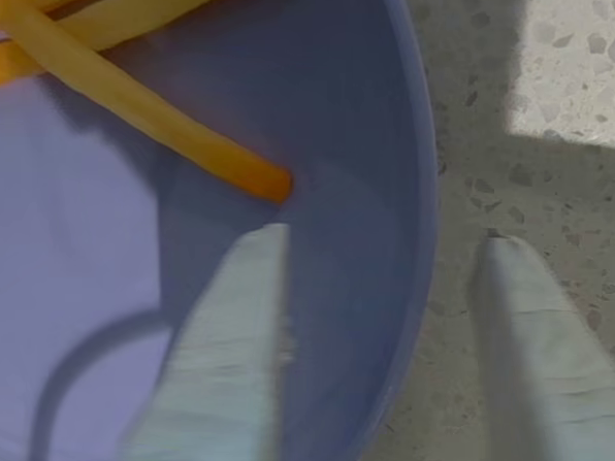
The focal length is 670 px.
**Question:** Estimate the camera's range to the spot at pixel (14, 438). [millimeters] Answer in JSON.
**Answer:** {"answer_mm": 192}

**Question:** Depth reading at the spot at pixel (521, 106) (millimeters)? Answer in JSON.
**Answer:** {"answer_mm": 146}

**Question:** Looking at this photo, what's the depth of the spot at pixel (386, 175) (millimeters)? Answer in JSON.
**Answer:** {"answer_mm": 149}

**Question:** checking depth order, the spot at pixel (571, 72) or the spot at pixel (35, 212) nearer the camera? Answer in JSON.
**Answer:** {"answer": "spot at pixel (571, 72)"}

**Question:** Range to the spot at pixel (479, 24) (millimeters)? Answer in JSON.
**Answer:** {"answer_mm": 145}

